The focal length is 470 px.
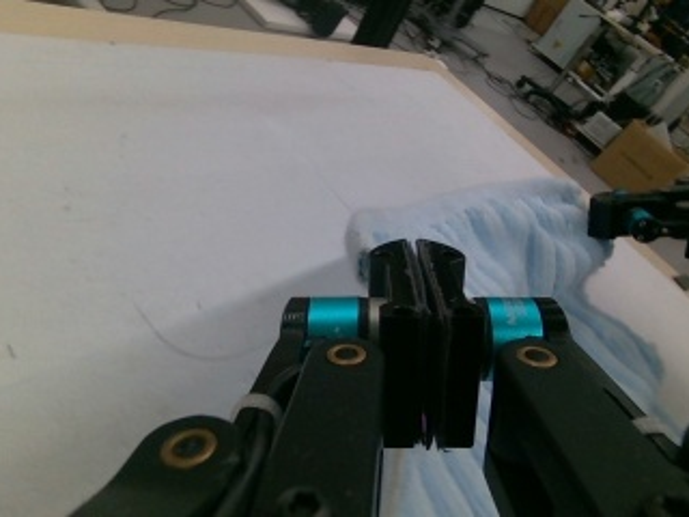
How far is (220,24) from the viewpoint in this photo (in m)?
1.911

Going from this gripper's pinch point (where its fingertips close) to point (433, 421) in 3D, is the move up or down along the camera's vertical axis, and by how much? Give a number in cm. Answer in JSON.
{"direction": "down", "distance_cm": 2.1}

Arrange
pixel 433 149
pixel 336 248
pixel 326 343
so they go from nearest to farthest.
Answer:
pixel 326 343 → pixel 336 248 → pixel 433 149

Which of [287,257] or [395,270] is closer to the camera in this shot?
[395,270]

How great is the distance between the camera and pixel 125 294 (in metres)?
0.190

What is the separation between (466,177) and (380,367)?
1.208 ft

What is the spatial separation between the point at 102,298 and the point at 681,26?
4.396 meters

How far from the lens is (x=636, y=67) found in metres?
3.387

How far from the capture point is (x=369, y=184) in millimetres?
329

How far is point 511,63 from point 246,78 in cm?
388.6

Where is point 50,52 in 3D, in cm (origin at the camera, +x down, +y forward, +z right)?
(-11.7, 27.2, -16.7)

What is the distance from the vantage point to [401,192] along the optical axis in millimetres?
340

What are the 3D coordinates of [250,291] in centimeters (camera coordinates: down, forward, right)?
(1.5, 21.8, -4.3)

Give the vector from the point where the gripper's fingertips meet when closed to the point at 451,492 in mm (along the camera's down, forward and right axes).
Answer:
(80, 59, 25)

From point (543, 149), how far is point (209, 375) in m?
2.955

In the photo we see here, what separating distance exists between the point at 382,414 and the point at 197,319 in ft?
0.495

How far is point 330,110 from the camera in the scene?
0.378 metres

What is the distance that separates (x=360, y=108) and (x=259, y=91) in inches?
3.82

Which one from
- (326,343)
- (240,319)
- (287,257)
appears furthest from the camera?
(287,257)

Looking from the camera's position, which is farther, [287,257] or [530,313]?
[287,257]

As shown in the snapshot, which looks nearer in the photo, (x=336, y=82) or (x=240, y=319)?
(x=240, y=319)

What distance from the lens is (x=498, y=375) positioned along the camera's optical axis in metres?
0.071

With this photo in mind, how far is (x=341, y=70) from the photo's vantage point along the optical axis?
17.64 inches

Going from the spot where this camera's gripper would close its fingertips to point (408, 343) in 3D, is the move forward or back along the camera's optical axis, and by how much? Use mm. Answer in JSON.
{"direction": "back", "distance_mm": 36}

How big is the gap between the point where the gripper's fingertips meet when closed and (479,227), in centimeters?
14.1

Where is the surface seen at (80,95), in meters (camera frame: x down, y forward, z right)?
(-0.088, 0.258, -0.142)

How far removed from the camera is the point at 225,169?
27.0 cm
